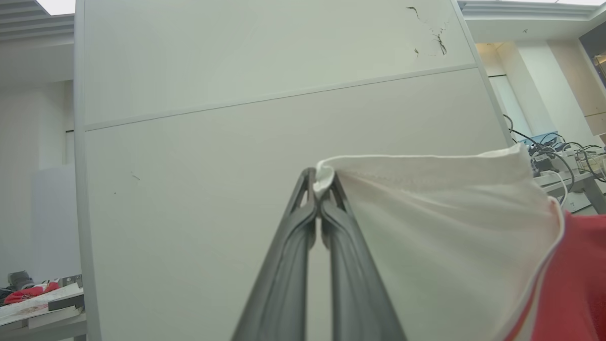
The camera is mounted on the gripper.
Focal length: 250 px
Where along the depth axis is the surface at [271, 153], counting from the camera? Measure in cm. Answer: 68.3 centimetres
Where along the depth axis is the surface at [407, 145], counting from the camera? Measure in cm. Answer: 72.9 centimetres
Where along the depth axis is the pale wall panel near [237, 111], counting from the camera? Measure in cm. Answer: 70.0 centimetres
